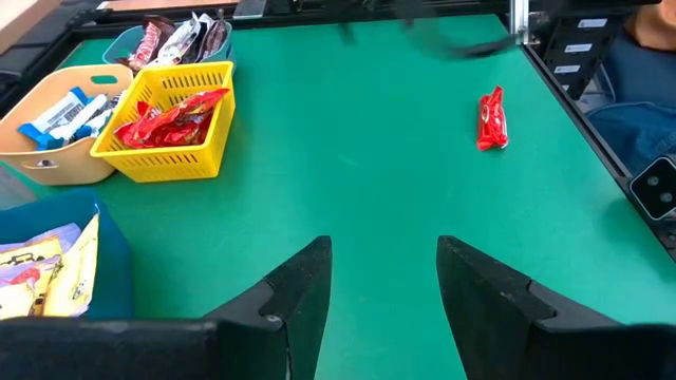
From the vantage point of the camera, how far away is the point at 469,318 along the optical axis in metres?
0.08

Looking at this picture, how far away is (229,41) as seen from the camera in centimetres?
44.8

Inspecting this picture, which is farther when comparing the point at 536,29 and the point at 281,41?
the point at 536,29

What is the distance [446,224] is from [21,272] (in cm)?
34.9

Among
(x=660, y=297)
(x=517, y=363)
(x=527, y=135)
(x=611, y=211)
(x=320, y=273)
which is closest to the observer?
(x=517, y=363)

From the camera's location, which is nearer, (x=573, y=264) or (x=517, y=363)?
(x=517, y=363)

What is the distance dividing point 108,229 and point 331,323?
18.4 cm

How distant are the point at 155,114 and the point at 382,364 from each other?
0.34m

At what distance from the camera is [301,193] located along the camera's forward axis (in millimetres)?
347

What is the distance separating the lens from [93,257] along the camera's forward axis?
21.9 centimetres

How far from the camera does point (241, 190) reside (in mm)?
353

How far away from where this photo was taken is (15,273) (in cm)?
26.1

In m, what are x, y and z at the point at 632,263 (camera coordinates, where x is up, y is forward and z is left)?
(-0.058, 0.281, -0.242)

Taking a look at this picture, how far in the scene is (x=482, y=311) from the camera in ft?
0.24

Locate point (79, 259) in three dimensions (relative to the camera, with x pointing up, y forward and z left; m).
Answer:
(-0.045, 0.233, 0.180)

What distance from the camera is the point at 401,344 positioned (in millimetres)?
251

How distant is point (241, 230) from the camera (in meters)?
0.32

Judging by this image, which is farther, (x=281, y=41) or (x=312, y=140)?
(x=281, y=41)

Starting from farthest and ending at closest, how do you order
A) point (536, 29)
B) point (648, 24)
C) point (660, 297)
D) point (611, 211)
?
point (648, 24) > point (536, 29) > point (611, 211) > point (660, 297)

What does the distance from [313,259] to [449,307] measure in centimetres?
4.0

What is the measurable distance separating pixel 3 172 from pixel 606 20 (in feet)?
2.78

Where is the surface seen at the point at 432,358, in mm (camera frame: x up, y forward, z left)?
(-118, 243, -66)

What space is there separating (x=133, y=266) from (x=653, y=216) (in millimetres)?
457
